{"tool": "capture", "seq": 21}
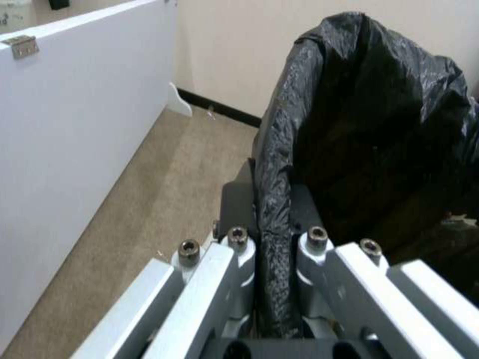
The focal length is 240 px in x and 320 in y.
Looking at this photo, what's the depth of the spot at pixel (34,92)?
401 millimeters
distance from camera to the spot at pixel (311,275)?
84 millimeters
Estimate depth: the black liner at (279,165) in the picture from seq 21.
98 millimeters
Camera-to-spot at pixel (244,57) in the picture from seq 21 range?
1228 millimeters
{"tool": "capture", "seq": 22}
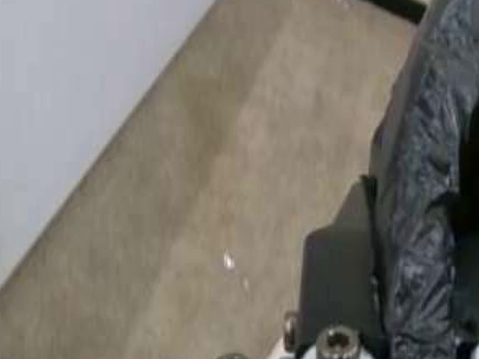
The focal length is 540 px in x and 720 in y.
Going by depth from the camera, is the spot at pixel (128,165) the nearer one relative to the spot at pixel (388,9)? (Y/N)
Y
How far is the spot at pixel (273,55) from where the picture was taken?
1056 millimeters
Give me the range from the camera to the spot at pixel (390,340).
90 millimeters
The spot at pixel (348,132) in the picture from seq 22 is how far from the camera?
945 millimeters
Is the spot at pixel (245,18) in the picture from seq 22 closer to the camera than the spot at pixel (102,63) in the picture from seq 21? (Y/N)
N
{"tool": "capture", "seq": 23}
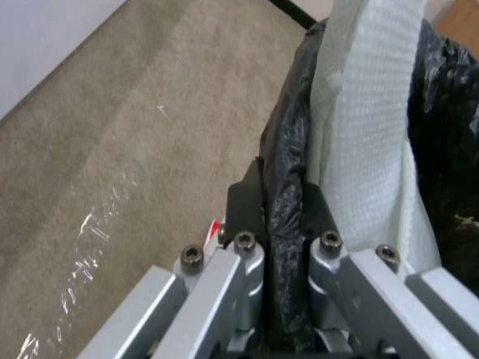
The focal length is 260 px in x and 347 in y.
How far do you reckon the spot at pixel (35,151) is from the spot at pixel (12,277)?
175 millimeters
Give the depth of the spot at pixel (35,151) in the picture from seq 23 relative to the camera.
480 millimeters
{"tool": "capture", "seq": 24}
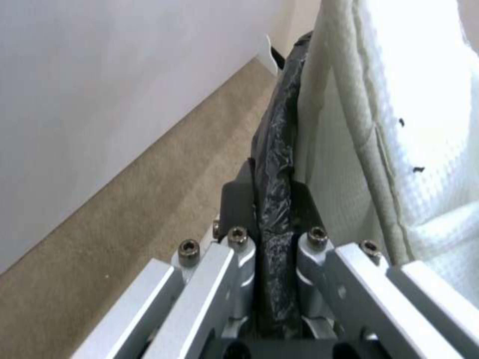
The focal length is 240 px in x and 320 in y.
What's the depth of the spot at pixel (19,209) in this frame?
350 millimeters
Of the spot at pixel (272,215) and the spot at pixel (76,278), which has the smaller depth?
the spot at pixel (272,215)
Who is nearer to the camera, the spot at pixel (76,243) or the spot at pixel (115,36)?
the spot at pixel (115,36)
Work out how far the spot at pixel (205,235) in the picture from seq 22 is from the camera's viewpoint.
730 millimeters
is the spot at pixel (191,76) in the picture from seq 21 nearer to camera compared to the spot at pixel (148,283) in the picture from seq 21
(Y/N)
N
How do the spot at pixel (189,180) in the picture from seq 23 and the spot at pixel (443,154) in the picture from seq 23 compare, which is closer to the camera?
the spot at pixel (443,154) in the picture from seq 23
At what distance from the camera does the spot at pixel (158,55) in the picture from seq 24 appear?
467 millimeters
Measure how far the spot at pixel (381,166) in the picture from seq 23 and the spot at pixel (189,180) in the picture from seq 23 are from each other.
493 millimeters
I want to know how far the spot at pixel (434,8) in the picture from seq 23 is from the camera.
1105 millimeters
